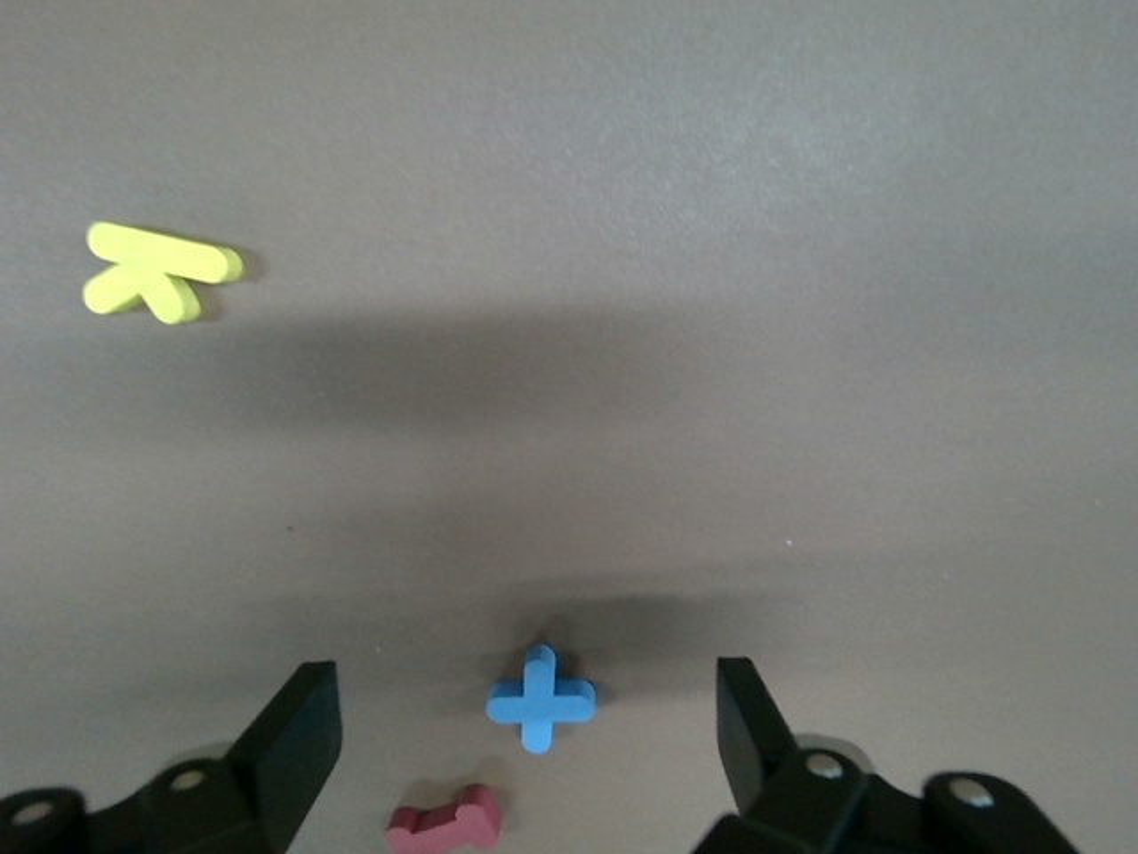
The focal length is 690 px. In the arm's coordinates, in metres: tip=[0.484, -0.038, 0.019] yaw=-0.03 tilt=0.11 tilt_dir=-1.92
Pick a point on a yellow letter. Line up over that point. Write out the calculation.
Yellow letter: pixel (153, 278)
Where the gripper would land: (536, 623)
Offset right in the image ≈ -0.089 m
Offset up in the image ≈ 0.095 m
Image right, in the arm's axes = (cos(yaw), sin(yaw)) = (cos(-0.03), sin(-0.03)) = (1.000, -0.030)
Image up, in the arm's axes = (-sin(yaw), cos(yaw)) = (0.030, 1.000)
Move = offset right * image right + offset up * image up = -0.089 * (1.000, -0.030) + 0.095 * (0.030, 1.000) = (-0.086, 0.098) m
Target = tip + move = (0.484, -0.038) + (-0.086, 0.098) = (0.398, 0.060) m
Length of the move = sqrt((-0.086)^2 + 0.098^2) = 0.130 m
Lined up already (within 0.02 m)? 0.130 >= 0.02, so no
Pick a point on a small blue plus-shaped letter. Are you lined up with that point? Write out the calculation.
Small blue plus-shaped letter: pixel (543, 700)
Where the gripper would land: (536, 623)
Offset right in the image ≈ 0.003 m
Offset up in the image ≈ -0.019 m
Image right, in the arm's axes = (cos(yaw), sin(yaw)) = (cos(-0.03), sin(-0.03)) = (1.000, -0.030)
Image up, in the arm's axes = (-sin(yaw), cos(yaw)) = (0.030, 1.000)
Move = offset right * image right + offset up * image up = 0.003 * (1.000, -0.030) + (-0.019) * (0.030, 1.000) = (0.002, -0.019) m
Target = tip + move = (0.484, -0.038) + (0.002, -0.019) = (0.486, -0.057) m
Length of the move = sqrt(0.002^2 + (-0.019)^2) = 0.019 m
Lined up (within 0.02 m)? 0.019 < 0.02, so yes
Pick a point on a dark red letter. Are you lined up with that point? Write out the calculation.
Dark red letter: pixel (447, 821)
Where the gripper would land: (536, 623)
Offset right in the image ≈ -0.027 m
Offset up in the image ≈ -0.061 m
Image right, in the arm's axes = (cos(yaw), sin(yaw)) = (cos(-0.03), sin(-0.03)) = (1.000, -0.030)
Image up, in the arm's axes = (-sin(yaw), cos(yaw)) = (0.030, 1.000)
Move = offset right * image right + offset up * image up = -0.027 * (1.000, -0.030) + (-0.061) * (0.030, 1.000) = (-0.029, -0.060) m
Target = tip + move = (0.484, -0.038) + (-0.029, -0.060) = (0.455, -0.098) m
Length of the move = sqrt((-0.029)^2 + (-0.060)^2) = 0.067 m
Lined up (within 0.02 m)? 0.067 >= 0.02, so no
